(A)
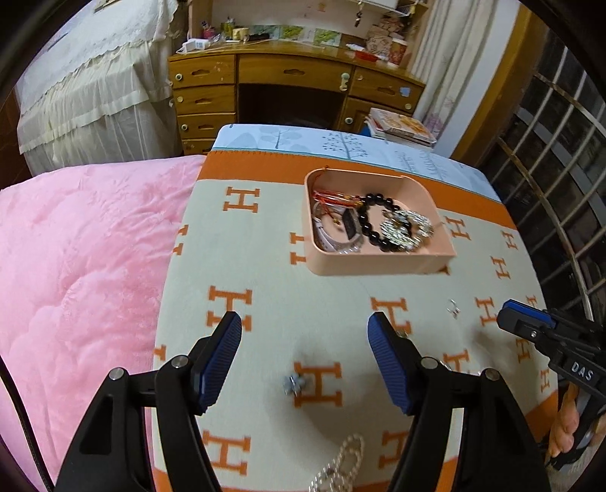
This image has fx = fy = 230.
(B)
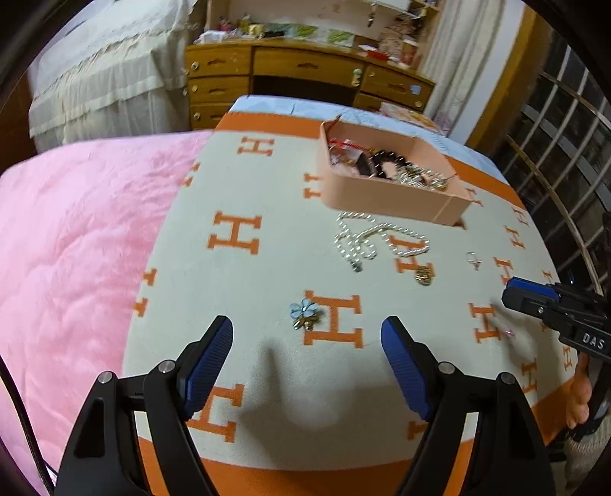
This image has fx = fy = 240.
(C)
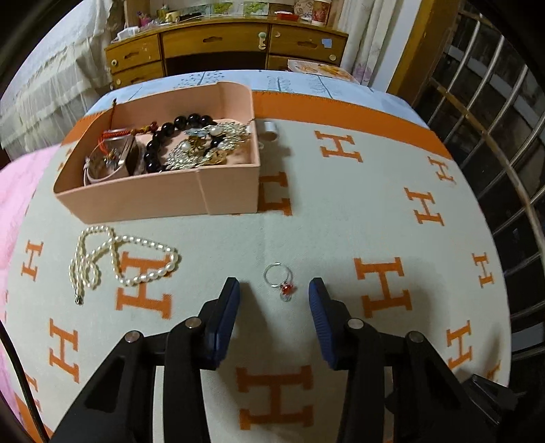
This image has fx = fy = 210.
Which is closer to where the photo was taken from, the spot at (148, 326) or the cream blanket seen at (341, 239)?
The spot at (148, 326).

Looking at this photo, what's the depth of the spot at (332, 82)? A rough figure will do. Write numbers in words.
Thirty centimetres.

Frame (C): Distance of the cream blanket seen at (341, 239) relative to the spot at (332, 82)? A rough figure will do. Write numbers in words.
Thirty-two centimetres.

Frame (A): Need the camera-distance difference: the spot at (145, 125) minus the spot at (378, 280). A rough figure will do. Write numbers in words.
Fifty-eight centimetres.

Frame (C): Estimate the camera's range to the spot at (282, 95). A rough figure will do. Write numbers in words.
Twenty-five centimetres.

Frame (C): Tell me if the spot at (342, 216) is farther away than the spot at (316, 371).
Yep.

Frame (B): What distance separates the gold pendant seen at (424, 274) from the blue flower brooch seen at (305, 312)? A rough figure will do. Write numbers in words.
Thirteen centimetres.

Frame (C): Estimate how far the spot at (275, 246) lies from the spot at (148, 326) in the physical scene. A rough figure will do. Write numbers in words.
Ten centimetres.

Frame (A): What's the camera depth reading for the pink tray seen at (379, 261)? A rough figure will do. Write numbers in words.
Twenty-four centimetres.

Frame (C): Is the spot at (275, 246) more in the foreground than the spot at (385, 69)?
Yep.

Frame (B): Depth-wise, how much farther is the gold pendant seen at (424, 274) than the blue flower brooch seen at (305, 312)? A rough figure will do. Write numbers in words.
Five centimetres.

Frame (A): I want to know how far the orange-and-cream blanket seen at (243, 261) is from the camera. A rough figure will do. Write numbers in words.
Twenty-five centimetres.

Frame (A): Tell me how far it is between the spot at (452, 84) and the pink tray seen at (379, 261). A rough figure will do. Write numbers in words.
One hundred six centimetres.

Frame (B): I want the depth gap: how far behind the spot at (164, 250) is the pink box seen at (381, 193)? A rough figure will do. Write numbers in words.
Three centimetres.

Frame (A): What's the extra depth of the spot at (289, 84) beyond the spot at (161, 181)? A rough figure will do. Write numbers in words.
Thirty-eight centimetres.

